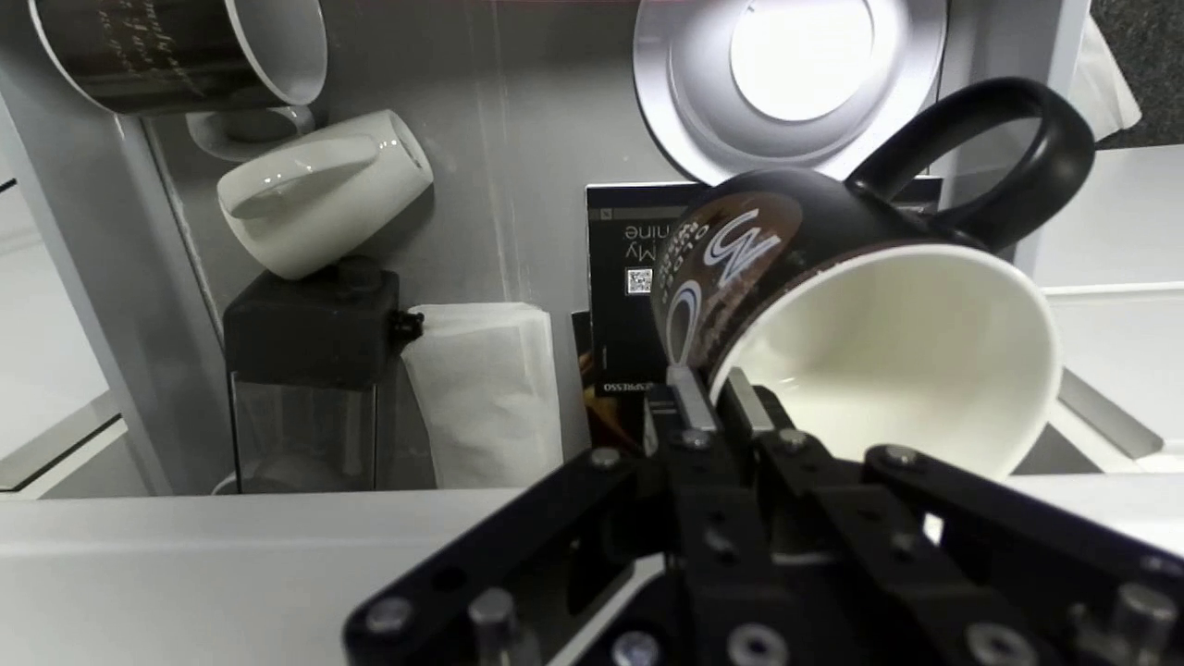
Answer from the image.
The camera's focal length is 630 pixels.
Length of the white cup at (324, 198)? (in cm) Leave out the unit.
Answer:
11.2
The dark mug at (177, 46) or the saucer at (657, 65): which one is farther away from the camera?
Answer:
saucer
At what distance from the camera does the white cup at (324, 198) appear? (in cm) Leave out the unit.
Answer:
34.2
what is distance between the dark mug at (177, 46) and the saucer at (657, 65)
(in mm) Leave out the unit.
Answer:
240
